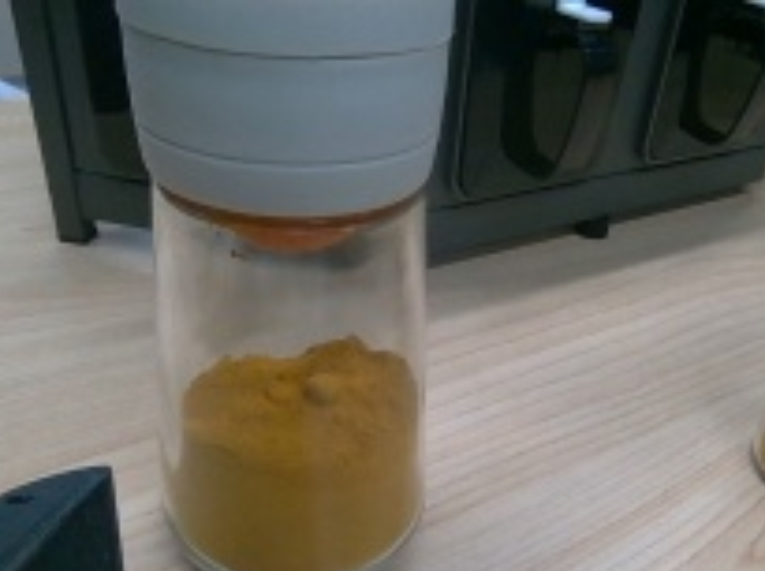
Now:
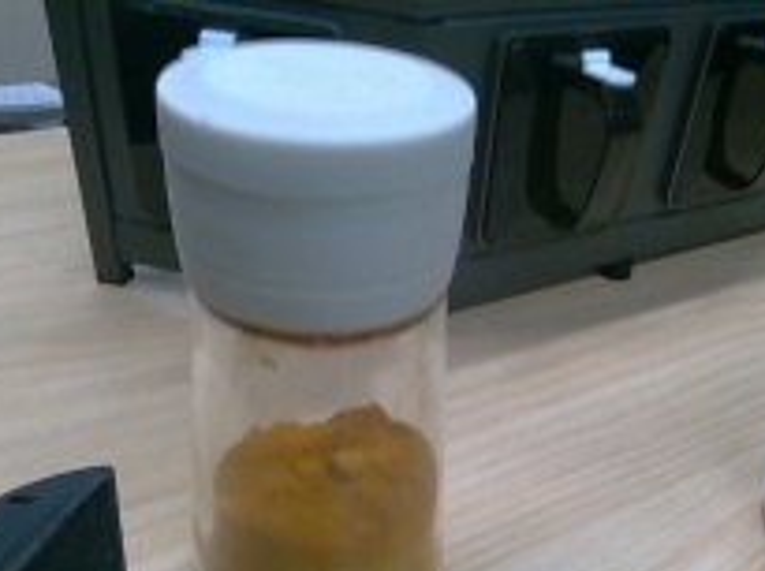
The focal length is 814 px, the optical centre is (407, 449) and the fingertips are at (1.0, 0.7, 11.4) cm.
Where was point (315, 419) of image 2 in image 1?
[289, 354]
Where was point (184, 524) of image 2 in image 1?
[154, 467]
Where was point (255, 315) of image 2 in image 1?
[222, 198]
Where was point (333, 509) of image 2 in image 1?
[310, 431]
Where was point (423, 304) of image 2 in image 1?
[403, 191]
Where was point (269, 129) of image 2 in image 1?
out of view
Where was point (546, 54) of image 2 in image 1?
out of view
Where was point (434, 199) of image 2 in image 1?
[415, 63]
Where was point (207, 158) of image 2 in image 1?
[165, 13]
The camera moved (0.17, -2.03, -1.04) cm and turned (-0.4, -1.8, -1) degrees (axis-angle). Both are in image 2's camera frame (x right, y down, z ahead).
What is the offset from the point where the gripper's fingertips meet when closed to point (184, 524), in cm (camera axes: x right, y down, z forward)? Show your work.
Same point in image 1: (154, 467)
Lens distortion: small
Without the rotation = (154, 467) rotated by (0.4, 1.8, 1) degrees = (182, 457)
Disparity in y = 457 - 524 = -67 px
Pixels from centre = 457 - 449 = 8 px
Depth = (focal length * move down - pixels from centre * move ahead) / disparity = (814 * (-2.03) - 8 * (-1.04)) / (-67) = (-1652.42 - (-8.32)) / (-67) = -1644.1 / (-67) = 24.5 cm
Right of the camera = (x - centre x) * depth / focal length = (184 - 407) * 24.5 / 814 = -6.7 cm
Down from the camera = (y - centre y) * depth / focal length = (524 - 449) * 24.5 / 814 = 2.3 cm
From the fingertips = (right, down, depth) - fingertips = (-6.7, 2.3, 24.5) - (1.0, 0.7, 11.4) = (-7.7, 1.6, 13.1) cm
Between the fingers? no
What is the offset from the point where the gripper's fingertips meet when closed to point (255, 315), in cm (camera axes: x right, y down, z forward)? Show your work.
Same point in image 1: (222, 198)
Lens distortion: small
Without the rotation = (222, 198) rotated by (0.4, 1.8, 1) degrees = (253, 190)
Disparity in y = 190 - 315 = -125 px
Pixels from centre = 190 - 449 = -259 px
Depth = (focal length * move down - pixels from centre * move ahead) / disparity = (814 * (-2.03) - (-259) * (-1.04)) / (-125) = (-1652.42 - 269.36) / (-125) = -1921.78 / (-125) = 15.4 cm
Right of the camera = (x - centre x) * depth / focal length = (255 - 407) * 15.4 / 814 = -2.9 cm
Down from the camera = (y - centre y) * depth / focal length = (315 - 449) * 15.4 / 814 = -2.5 cm
From the fingertips = (right, down, depth) - fingertips = (-2.9, -2.5, 15.4) - (1.0, 0.7, 11.4) = (-3.9, -3.2, 4.0) cm
Between the fingers? no
